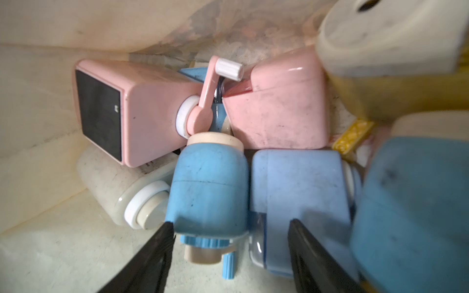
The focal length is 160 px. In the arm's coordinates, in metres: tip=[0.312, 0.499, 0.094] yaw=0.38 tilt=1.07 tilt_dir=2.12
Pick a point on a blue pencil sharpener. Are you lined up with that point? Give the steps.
Blue pencil sharpener: at (208, 187)
Where the gripper would land if it went straight down: (233, 235)
Error right in the picture ≈ -0.012 m
Error up in the picture ≈ 0.024 m
Picture right, in the arm's axes = (cos(yaw), sin(yaw)) = (cos(0.38), sin(0.38)) = (0.929, 0.371)
Picture up, in the arm's axes = (-sin(yaw), cos(yaw)) = (-0.371, 0.929)
Move = error right × picture right + error up × picture up = -0.012 × (0.929, 0.371) + 0.024 × (-0.371, 0.929) = (-0.020, 0.018) m
Target = tip + move = (0.312, 0.499) + (-0.020, 0.018) = (0.292, 0.517) m
Distance to move = √((-0.020)² + 0.018²) = 0.027 m
Lined up (within 0.02 m)? 0.027 ≥ 0.02, so no
